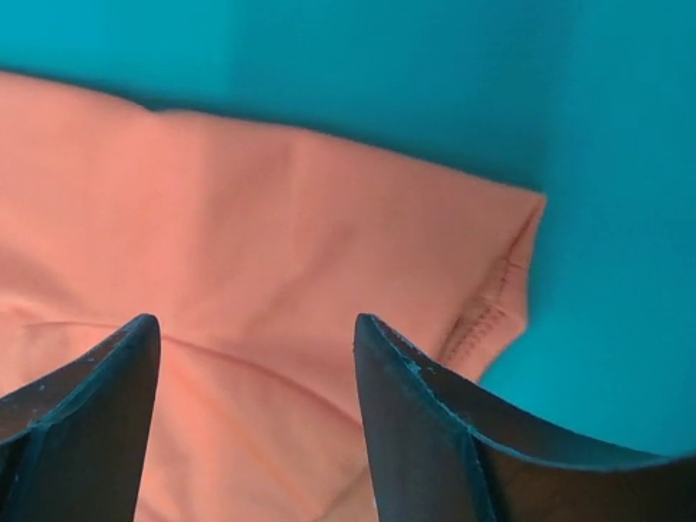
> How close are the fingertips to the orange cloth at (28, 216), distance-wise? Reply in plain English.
The Euclidean distance from the gripper fingertips to the orange cloth at (28, 216) is 0.151 m.
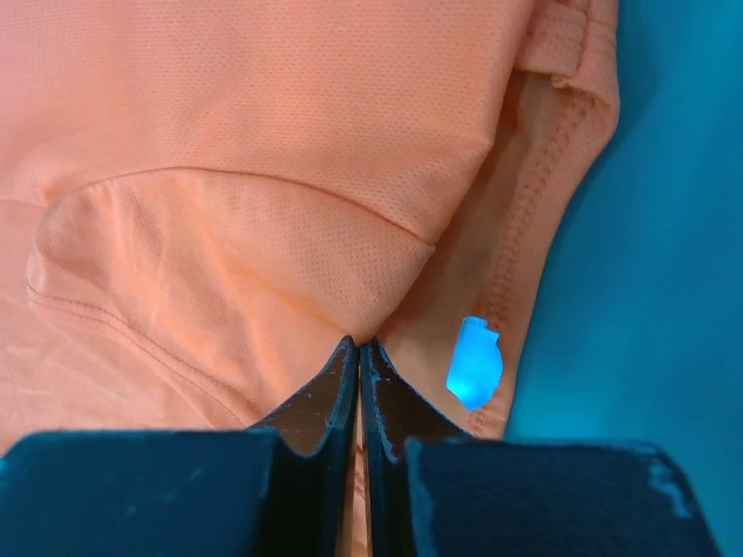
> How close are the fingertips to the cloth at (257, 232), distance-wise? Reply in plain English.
The Euclidean distance from the gripper fingertips to the cloth at (257, 232) is 0.050 m.
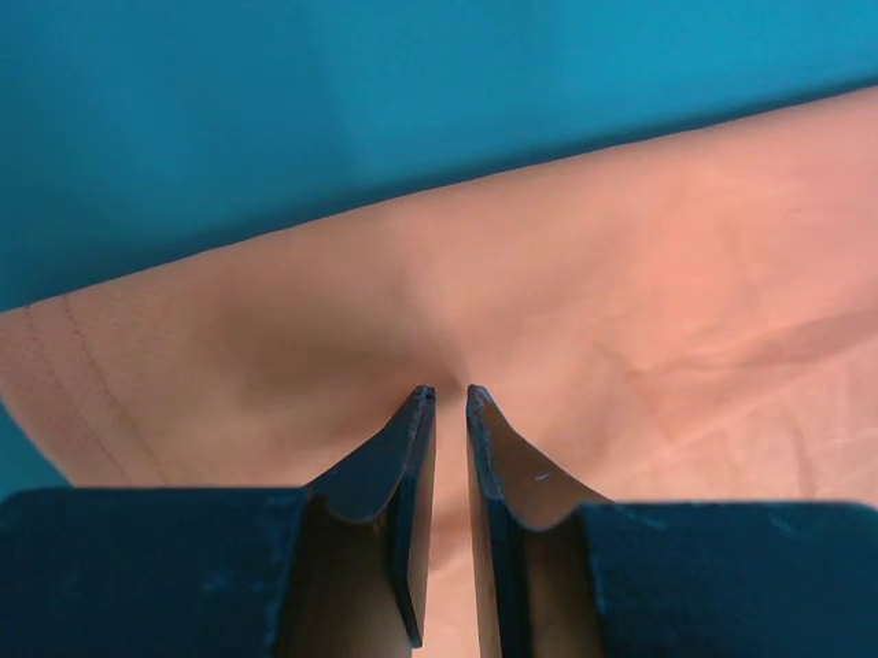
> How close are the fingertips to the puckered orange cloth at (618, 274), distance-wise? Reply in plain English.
The Euclidean distance from the gripper fingertips to the puckered orange cloth at (618, 274) is 0.073 m.
